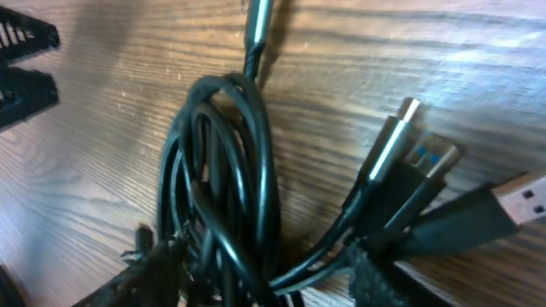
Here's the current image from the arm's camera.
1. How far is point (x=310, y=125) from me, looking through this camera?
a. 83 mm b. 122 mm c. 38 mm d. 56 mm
b
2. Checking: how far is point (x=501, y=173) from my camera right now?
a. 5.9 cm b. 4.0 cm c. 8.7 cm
c
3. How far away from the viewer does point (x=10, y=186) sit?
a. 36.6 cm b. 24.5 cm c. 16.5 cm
a
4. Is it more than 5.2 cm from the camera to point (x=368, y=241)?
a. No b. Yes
b
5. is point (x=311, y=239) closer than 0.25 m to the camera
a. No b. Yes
b
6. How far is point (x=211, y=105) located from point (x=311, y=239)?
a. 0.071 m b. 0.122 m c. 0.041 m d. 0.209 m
a
